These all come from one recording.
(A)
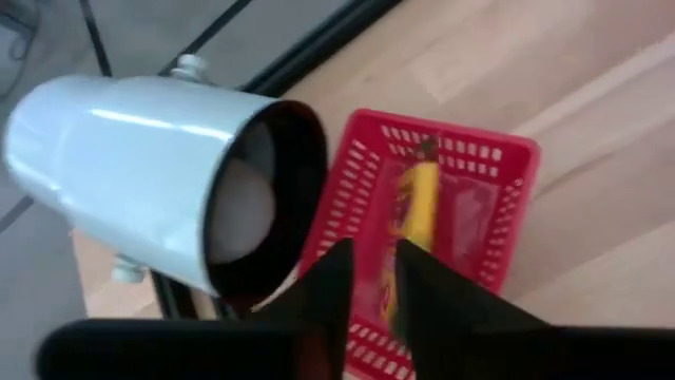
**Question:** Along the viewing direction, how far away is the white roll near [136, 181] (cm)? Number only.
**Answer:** 14.2

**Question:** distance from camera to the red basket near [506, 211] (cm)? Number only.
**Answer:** 19.7

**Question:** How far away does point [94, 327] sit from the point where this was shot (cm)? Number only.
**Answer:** 3.5

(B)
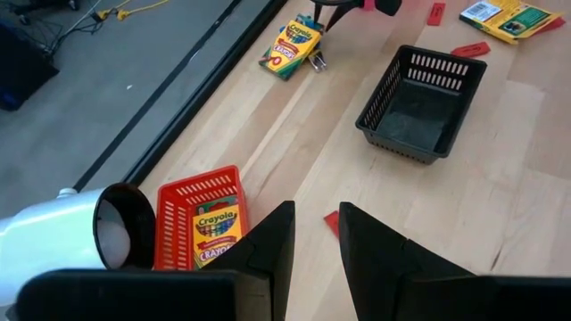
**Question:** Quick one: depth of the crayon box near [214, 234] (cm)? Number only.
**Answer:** 39.0

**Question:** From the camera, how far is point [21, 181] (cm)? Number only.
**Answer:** 178.3

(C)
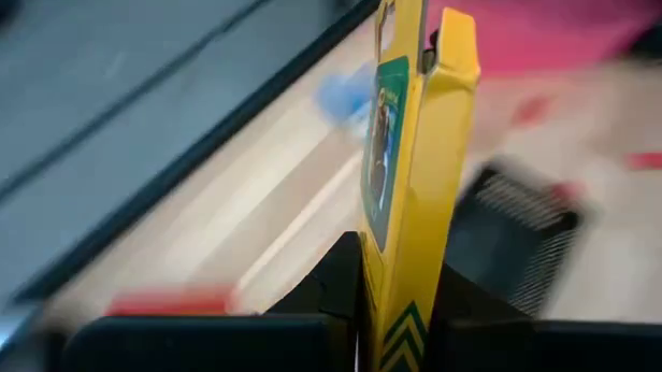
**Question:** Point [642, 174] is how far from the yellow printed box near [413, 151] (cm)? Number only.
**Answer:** 51.6

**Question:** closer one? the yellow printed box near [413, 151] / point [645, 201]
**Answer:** yellow printed box near [413, 151]

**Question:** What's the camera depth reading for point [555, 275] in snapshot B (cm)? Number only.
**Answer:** 29.4

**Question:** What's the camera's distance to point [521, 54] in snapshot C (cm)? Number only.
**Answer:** 52.6

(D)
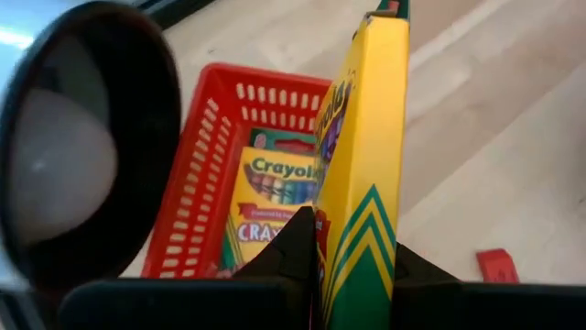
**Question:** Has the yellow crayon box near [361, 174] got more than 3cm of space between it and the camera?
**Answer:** yes

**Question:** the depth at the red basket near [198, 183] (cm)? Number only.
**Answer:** 18.6

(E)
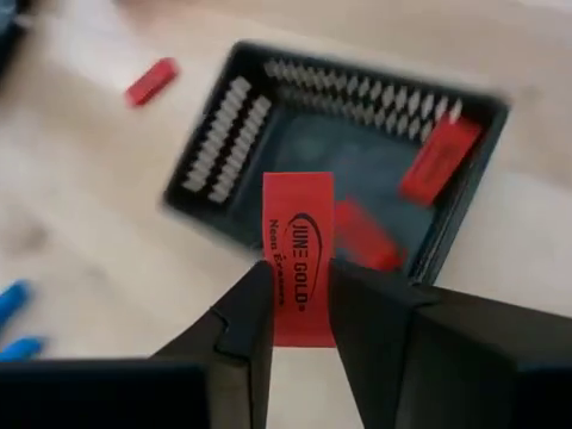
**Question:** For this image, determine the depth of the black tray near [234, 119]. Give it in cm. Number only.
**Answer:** 24.8

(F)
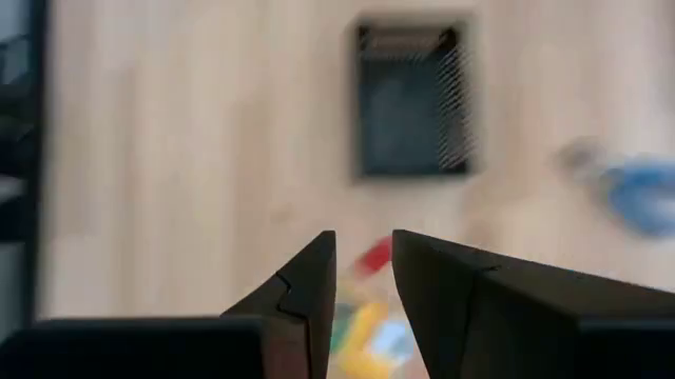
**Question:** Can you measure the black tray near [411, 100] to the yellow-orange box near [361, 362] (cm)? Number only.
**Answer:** 27.4

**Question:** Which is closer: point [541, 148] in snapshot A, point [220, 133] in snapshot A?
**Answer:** point [220, 133] in snapshot A

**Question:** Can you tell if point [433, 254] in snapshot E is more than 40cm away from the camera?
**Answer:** no

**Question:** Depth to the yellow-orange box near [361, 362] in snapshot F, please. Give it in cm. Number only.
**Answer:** 34.2

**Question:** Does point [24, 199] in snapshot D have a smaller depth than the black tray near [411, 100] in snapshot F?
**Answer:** yes

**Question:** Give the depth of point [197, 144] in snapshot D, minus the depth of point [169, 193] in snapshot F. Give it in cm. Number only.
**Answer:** -17.4

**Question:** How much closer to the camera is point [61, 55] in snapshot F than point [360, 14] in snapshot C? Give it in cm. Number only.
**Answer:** 21.6

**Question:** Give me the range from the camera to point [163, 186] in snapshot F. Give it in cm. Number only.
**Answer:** 35.4

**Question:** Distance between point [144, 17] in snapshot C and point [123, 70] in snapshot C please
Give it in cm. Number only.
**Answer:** 44.7

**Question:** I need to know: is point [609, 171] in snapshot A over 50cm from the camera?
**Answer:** no

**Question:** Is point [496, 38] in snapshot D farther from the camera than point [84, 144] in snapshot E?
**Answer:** no

